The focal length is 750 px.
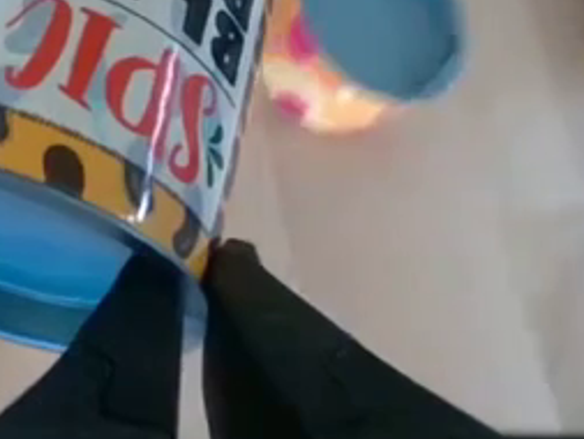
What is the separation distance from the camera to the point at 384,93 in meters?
0.246

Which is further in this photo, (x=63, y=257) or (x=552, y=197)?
(x=552, y=197)

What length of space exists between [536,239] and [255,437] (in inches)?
9.81

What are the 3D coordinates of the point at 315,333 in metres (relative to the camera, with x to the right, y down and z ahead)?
(0.002, 0.011, 0.078)

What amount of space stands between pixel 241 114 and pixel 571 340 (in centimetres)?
23.4

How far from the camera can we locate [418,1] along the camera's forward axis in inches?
10.47

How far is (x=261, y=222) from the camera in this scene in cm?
24.8

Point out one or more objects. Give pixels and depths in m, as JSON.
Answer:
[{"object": "yellow-pink can", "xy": [358, 26], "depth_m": 0.250}]

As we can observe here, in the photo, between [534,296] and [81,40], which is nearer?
[81,40]

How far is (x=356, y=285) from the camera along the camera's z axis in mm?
262

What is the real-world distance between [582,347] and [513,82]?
10.4 centimetres

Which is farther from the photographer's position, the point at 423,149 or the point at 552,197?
the point at 552,197

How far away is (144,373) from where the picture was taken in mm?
66

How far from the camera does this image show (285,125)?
261 mm

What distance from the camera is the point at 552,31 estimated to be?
347 millimetres

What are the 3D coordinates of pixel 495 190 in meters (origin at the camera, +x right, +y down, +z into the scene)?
(0.073, -0.012, 0.306)

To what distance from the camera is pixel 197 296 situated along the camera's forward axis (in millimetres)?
94

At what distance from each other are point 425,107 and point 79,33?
0.745 ft
